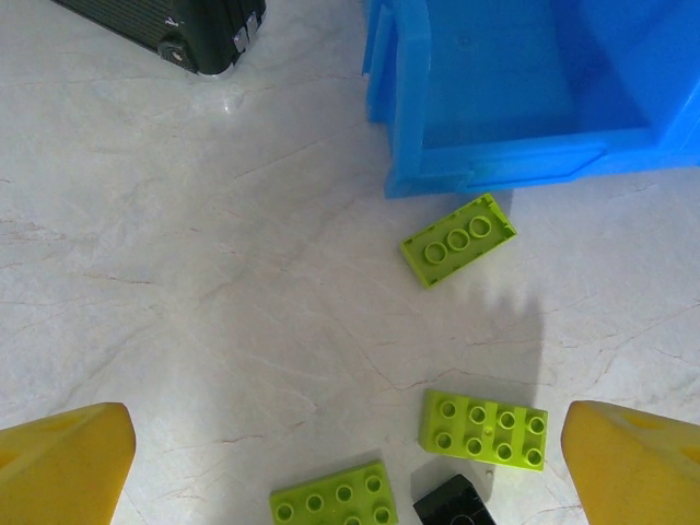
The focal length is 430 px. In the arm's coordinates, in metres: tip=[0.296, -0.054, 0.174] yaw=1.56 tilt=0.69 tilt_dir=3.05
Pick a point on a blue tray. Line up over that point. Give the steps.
Blue tray: at (497, 93)
Spot straight below the gripper: (327, 389)
Error right in the image ≈ 0.113 m
Error up in the image ≈ 0.188 m
Image right, in the arm's axes = (cos(yaw), sin(yaw)) = (cos(1.56), sin(1.56)) = (0.011, 1.000)
Image up, in the arm's axes = (-sin(yaw), cos(yaw)) = (-1.000, 0.011)
Move = error right · image right + error up · image up = 0.113 · (0.011, 1.000) + 0.188 · (-1.000, 0.011) = (-0.187, 0.115) m
Target = tip + move = (0.296, -0.054) + (-0.187, 0.115) = (0.109, 0.061) m
Length of the move = √((-0.187)² + 0.115²) = 0.220 m
Lined up before moving (within 0.02 m)? 0.220 ≥ 0.02, so no
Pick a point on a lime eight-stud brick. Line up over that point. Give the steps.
Lime eight-stud brick: at (353, 497)
Spot straight below the gripper: (327, 389)
Error right in the image ≈ 0.014 m
Error up in the image ≈ -0.055 m
Image right, in the arm's axes = (cos(yaw), sin(yaw)) = (cos(1.56), sin(1.56)) = (0.011, 1.000)
Image up, in the arm's axes = (-sin(yaw), cos(yaw)) = (-1.000, 0.011)
Move = error right · image right + error up · image up = 0.014 · (0.011, 1.000) + (-0.055) · (-1.000, 0.011) = (0.055, 0.013) m
Target = tip + move = (0.296, -0.054) + (0.055, 0.013) = (0.351, -0.041) m
Length of the move = √(0.055² + 0.013²) = 0.057 m
Lined up before moving (within 0.02 m)? 0.057 ≥ 0.02, so no
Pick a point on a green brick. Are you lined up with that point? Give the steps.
Green brick: at (457, 240)
Spot straight below the gripper: (327, 389)
Error right in the image ≈ 0.078 m
Error up in the image ≈ 0.086 m
Image right, in the arm's axes = (cos(yaw), sin(yaw)) = (cos(1.56), sin(1.56)) = (0.011, 1.000)
Image up, in the arm's axes = (-sin(yaw), cos(yaw)) = (-1.000, 0.011)
Move = error right · image right + error up · image up = 0.078 · (0.011, 1.000) + 0.086 · (-1.000, 0.011) = (-0.085, 0.079) m
Target = tip + move = (0.296, -0.054) + (-0.085, 0.079) = (0.211, 0.025) m
Length of the move = √((-0.085)² + 0.079²) = 0.116 m
Lined up (within 0.02 m)? 0.116 ≥ 0.02, so no
